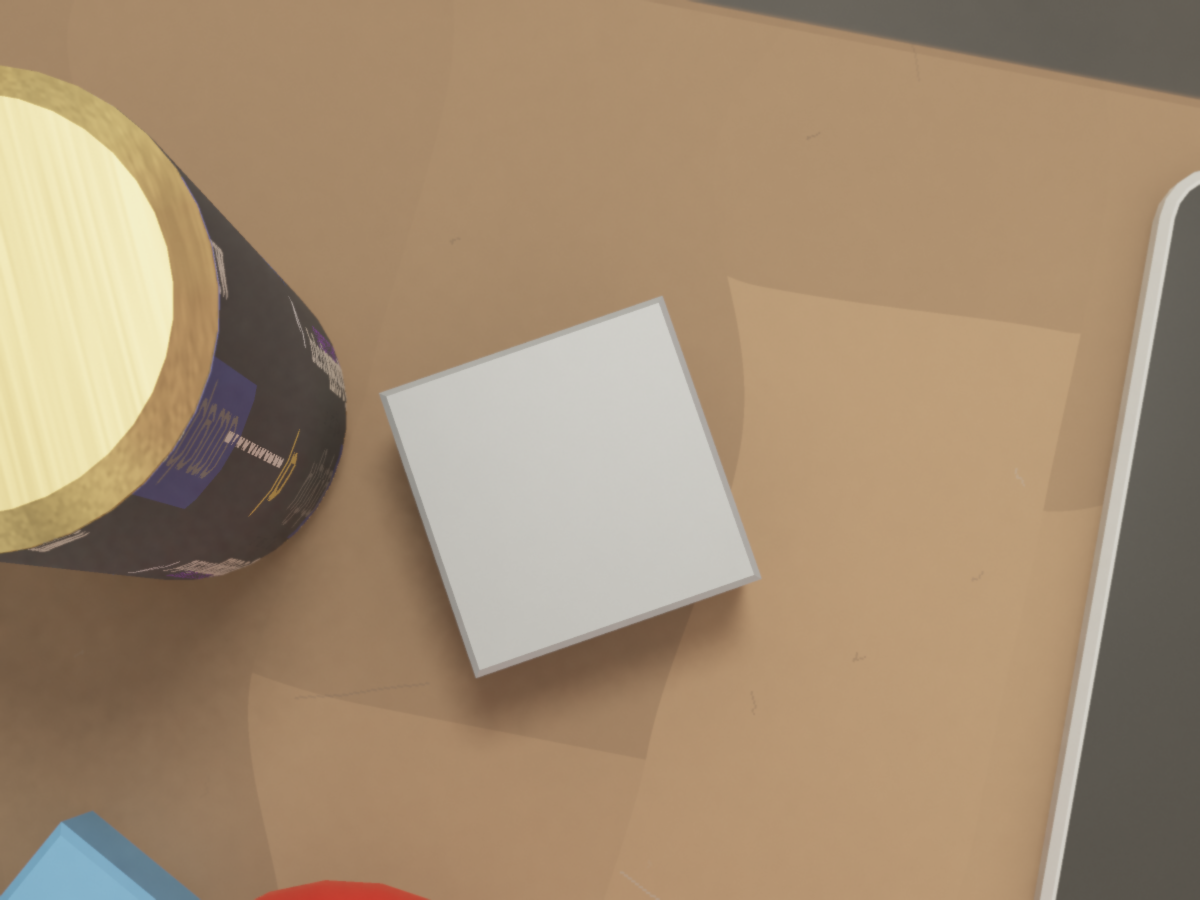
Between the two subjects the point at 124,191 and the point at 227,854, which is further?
the point at 227,854

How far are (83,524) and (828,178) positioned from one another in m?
0.17

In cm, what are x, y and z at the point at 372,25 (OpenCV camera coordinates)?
(-3.7, -7.0, 38.5)

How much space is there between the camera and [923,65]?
1.260 feet

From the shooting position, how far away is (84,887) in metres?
0.35

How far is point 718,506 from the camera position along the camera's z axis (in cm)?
33.5

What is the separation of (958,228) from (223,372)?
6.36 inches

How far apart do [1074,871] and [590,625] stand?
9.2 cm

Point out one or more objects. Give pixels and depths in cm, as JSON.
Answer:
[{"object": "can", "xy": [144, 358], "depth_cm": 24.6}]

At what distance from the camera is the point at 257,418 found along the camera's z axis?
0.29 meters

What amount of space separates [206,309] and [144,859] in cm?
14.7

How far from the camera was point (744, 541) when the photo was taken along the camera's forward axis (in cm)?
33.5

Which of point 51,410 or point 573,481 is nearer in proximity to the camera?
point 51,410

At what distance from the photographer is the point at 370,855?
0.38 m

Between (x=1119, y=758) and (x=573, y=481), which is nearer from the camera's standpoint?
(x=573, y=481)

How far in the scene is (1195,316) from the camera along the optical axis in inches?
14.67

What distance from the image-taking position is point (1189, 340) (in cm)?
37.2

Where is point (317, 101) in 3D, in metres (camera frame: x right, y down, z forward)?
(-0.046, -0.057, 0.384)
